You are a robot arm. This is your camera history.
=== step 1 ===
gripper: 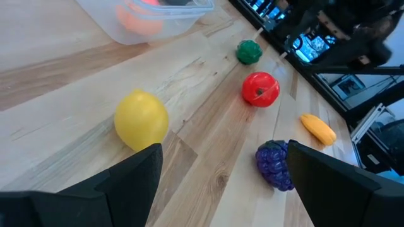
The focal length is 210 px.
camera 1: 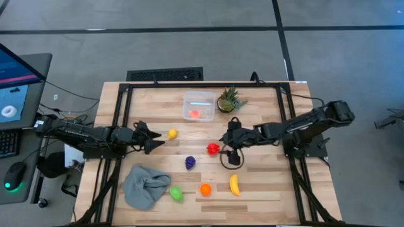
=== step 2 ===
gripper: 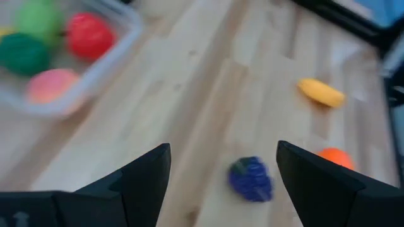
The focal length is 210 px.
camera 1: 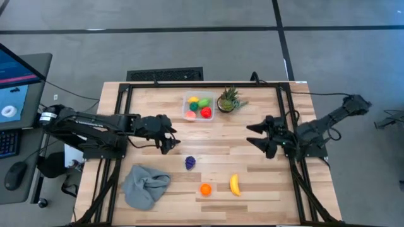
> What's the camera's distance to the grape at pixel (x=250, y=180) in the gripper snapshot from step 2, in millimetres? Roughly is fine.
About 234 mm
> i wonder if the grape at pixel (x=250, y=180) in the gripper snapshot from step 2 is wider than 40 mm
Yes
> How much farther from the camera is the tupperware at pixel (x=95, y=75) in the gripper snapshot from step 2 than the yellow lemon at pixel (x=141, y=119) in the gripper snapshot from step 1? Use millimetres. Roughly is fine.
59 mm
